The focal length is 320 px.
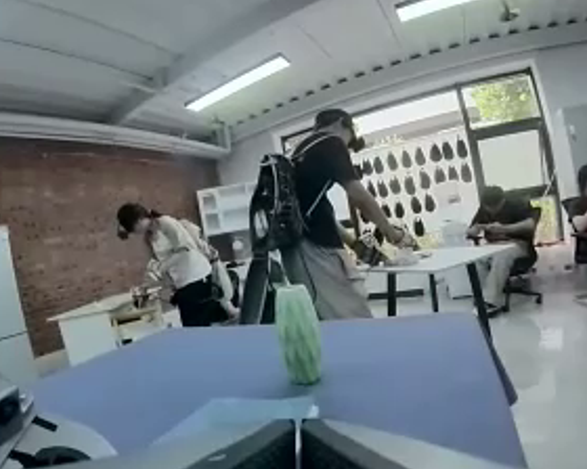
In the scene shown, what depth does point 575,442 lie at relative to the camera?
0.92 meters

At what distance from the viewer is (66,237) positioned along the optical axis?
3014 millimetres

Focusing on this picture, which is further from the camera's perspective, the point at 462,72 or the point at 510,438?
the point at 462,72

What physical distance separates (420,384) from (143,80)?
146.13 inches

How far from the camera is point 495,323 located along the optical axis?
94.70 inches

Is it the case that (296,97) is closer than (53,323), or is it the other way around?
(53,323)

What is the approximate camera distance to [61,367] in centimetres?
266.9

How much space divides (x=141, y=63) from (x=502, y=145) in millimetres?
4180

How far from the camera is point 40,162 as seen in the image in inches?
112.63

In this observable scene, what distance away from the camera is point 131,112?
10.804 ft

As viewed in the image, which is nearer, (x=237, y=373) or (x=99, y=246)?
(x=237, y=373)

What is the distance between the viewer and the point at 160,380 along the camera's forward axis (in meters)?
0.49

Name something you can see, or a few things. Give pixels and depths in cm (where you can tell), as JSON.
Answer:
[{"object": "white table", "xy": [443, 258]}, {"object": "thin light-blue notebook", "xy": [231, 417]}, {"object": "blue cloth", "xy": [443, 363], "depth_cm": 36.5}, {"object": "tall green bumpy vase", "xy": [298, 333], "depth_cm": 37.7}]

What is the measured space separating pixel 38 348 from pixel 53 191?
1644 millimetres

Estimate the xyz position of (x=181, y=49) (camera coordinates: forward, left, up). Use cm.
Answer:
(272.1, 105.9, 177.0)

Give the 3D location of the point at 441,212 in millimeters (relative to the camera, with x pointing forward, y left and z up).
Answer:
(3539, -1745, 279)

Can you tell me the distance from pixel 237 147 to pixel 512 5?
4.12m

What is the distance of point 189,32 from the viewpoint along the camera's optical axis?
2.51 metres
